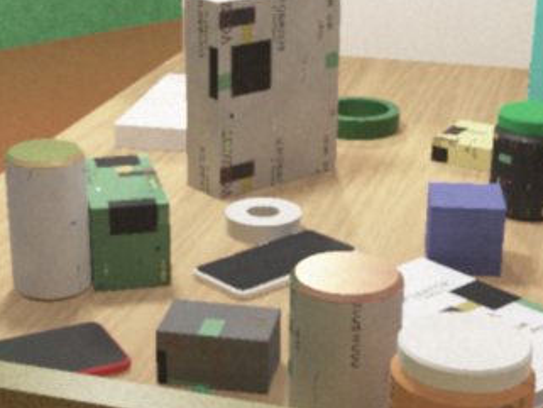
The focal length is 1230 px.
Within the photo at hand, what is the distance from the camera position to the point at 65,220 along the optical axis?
3.216ft

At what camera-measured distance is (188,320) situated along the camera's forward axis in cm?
87.9

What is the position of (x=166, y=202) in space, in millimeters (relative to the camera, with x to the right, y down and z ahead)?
(-86, -1, 1010)

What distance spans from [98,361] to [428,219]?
1.089 feet

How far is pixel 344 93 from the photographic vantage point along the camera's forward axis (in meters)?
1.597

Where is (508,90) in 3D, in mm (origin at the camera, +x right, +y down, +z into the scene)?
(306, -147, 1616)

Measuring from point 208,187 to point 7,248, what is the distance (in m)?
0.226

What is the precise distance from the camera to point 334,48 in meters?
1.269

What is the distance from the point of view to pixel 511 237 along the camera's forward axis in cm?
114.5

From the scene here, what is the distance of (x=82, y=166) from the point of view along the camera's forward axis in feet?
3.223

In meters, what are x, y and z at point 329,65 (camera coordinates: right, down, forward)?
(0.059, -0.142, 1.271)

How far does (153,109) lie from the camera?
142.7 cm

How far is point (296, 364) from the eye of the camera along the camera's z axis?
0.799 meters

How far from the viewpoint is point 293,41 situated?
1.231 m

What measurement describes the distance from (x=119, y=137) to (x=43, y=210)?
41.5 centimetres
